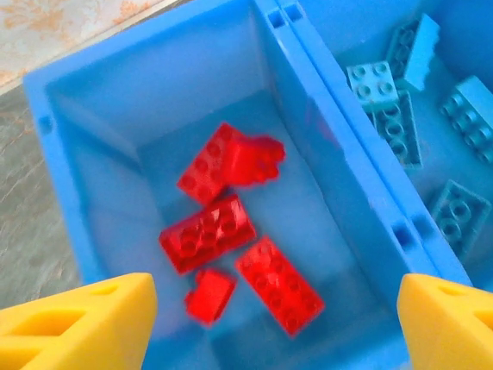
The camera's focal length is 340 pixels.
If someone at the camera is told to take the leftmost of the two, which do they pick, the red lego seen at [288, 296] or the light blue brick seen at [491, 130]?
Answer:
The red lego.
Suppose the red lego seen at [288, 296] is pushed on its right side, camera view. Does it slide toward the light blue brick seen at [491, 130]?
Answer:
No.
